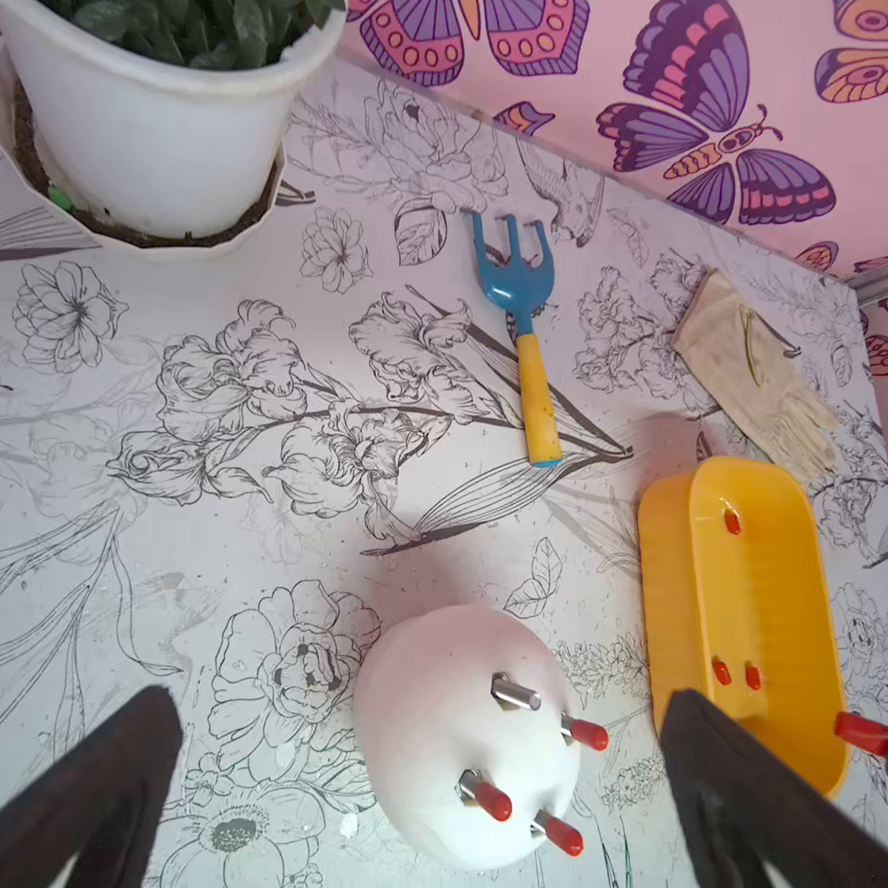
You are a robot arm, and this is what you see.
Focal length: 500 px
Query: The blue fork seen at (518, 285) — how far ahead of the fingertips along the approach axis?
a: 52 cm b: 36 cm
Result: b
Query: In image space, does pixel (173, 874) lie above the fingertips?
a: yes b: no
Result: b
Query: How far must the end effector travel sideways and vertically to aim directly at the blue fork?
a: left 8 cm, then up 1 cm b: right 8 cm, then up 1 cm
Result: b
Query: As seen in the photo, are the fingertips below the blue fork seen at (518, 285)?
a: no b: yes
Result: b
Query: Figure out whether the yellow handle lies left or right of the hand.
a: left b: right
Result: b
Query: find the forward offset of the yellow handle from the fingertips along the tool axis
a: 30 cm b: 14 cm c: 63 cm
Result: a
